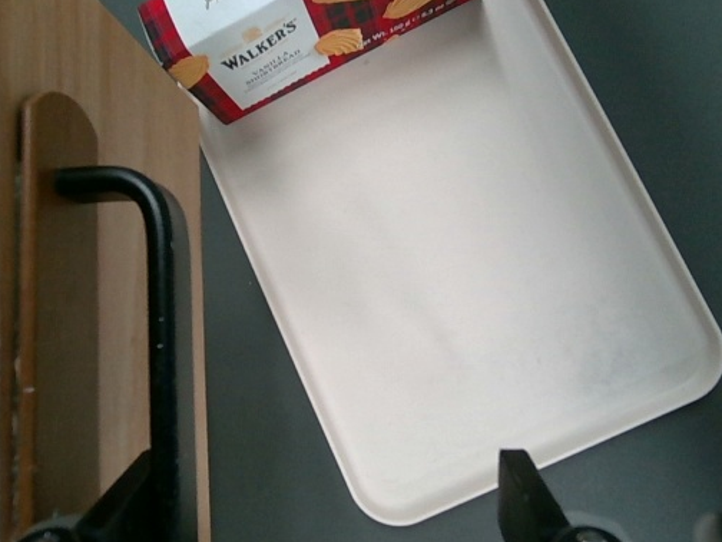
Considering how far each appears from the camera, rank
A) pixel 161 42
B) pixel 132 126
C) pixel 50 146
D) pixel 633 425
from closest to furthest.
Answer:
pixel 50 146, pixel 132 126, pixel 161 42, pixel 633 425

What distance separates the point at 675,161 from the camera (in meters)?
0.38

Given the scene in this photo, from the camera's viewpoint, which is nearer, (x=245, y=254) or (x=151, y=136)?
(x=151, y=136)

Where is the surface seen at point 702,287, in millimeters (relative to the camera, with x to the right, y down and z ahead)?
(232, 11, 371)

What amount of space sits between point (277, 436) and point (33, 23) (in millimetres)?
316

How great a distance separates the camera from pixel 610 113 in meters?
0.39

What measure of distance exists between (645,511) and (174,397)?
358 mm

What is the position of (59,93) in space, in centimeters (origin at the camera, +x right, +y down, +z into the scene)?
(-8.3, -4.9, 15.1)

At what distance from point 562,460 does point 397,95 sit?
283 millimetres

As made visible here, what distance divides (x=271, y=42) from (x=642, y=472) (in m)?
0.37

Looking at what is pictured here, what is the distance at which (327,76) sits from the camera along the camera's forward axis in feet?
1.35

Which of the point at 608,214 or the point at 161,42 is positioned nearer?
the point at 161,42

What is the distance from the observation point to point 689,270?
373mm

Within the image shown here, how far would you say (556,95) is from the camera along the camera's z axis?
0.39 m

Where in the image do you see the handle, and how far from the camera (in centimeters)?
(165, 356), 13.0 centimeters

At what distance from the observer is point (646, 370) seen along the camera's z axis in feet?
1.22

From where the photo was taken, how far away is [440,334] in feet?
1.28

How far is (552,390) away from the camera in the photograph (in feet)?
1.24
